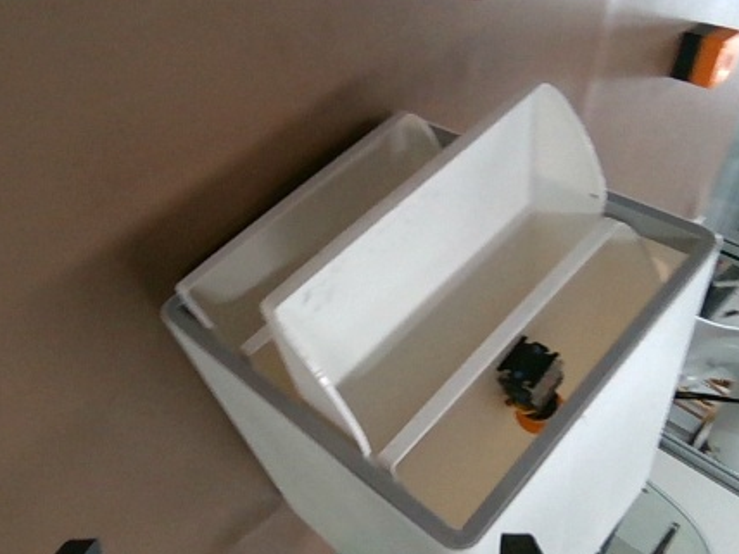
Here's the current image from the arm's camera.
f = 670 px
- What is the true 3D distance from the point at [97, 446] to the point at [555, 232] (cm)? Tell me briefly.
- Somewhere around 38.6 cm.
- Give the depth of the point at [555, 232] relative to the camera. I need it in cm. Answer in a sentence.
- That's 51.6 cm.
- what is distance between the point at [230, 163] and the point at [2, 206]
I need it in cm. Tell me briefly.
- About 15.7 cm apart.
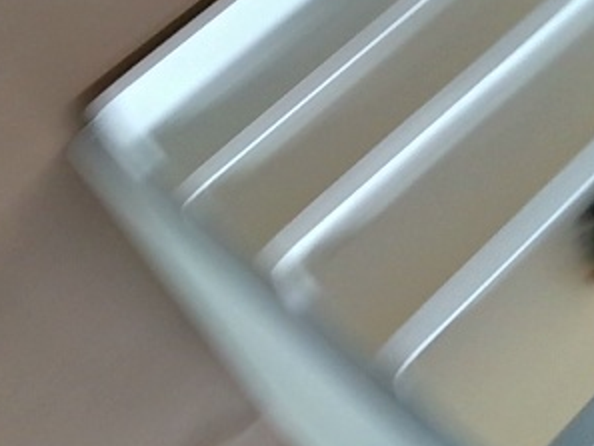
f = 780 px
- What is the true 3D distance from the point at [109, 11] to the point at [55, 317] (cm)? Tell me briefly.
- Somewhere around 18.6 cm.
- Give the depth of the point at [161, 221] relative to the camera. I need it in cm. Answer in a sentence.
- That's 35.0 cm.
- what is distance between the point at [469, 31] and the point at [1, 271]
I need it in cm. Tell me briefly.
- About 27.3 cm apart.
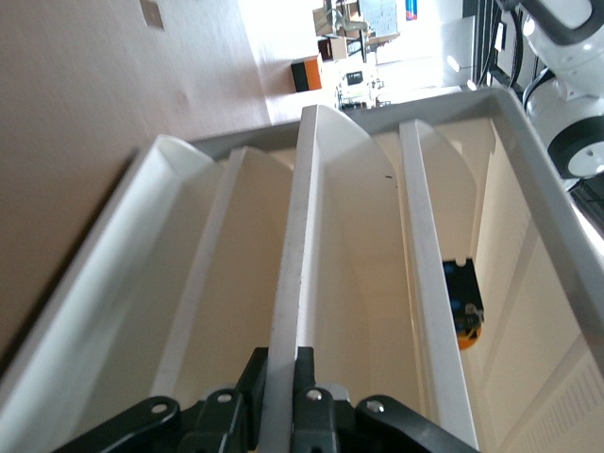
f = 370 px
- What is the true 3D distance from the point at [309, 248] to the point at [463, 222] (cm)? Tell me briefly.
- Somewhere around 18.8 cm.
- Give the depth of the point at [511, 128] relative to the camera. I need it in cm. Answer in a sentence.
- That's 22.6 cm.
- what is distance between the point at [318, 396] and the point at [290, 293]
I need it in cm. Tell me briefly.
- About 5.6 cm apart.
